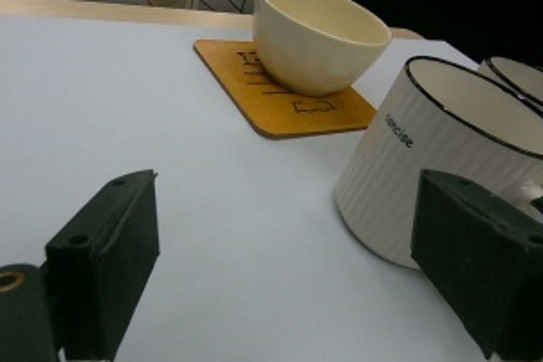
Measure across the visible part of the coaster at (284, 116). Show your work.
True span ≈ 12.9 cm
Edges: (208, 66), (349, 130)
Span in the image = √((349 − 208)² + (130 − 66)²) = 155 px
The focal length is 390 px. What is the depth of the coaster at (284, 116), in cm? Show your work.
Depth = focal length × true span / span in the image = 390 × 12.9 / 155 = 32.5 cm
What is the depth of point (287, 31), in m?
0.29
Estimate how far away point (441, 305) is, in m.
0.22
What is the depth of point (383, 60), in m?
0.48
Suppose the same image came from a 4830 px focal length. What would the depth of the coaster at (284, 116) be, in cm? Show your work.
Depth = focal length × true span / span in the image = 4830 × 12.9 / 155 = 402.0 cm
